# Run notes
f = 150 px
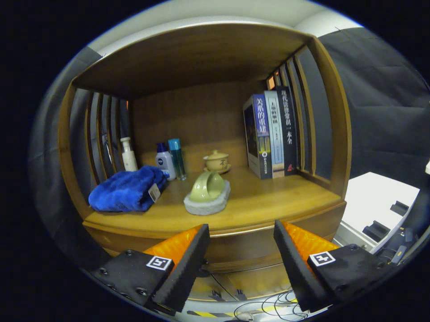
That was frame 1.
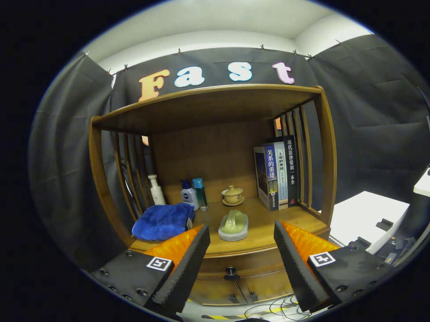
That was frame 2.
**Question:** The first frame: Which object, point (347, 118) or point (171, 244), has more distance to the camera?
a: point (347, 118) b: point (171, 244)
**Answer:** a

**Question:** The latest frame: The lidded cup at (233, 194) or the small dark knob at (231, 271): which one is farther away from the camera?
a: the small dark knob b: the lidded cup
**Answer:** b

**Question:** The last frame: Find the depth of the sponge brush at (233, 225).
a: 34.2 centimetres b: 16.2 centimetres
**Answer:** a

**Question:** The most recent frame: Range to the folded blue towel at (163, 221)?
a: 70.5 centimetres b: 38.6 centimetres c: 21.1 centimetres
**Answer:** b

